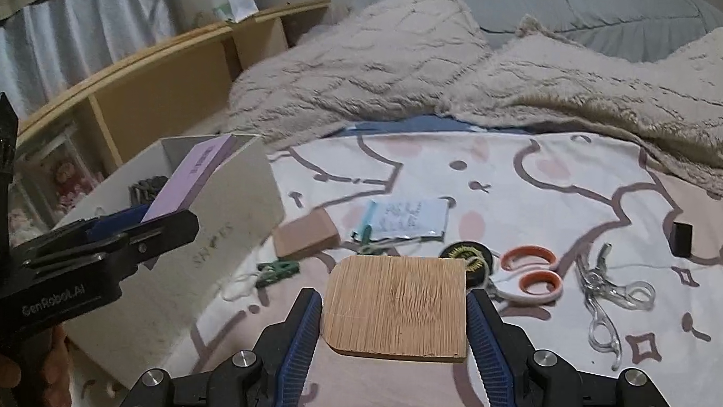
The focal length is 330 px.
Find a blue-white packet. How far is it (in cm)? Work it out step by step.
Pixel: (407, 219)
Edges: (360, 222), (448, 217)
Size in the image = √((448 − 360)² + (222 − 217)²) = 88 px
True size ≈ 9.7 cm
Distance = focal length × true size / size in the image = 330 × 9.7 / 88 = 36.4 cm
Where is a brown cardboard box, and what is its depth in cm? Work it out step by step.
Pixel: (307, 240)
Edges: (274, 247), (333, 223)
Size in the image = √((333 − 274)² + (247 − 223)²) = 64 px
True size ≈ 7.3 cm
Distance = focal length × true size / size in the image = 330 × 7.3 / 64 = 37.6 cm
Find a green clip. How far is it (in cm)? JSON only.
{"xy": [278, 271], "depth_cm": 32.1}
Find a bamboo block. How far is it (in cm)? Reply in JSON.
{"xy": [399, 306], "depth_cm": 11.5}
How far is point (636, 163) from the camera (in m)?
0.34
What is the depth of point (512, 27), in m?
0.69
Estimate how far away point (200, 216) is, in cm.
28.3
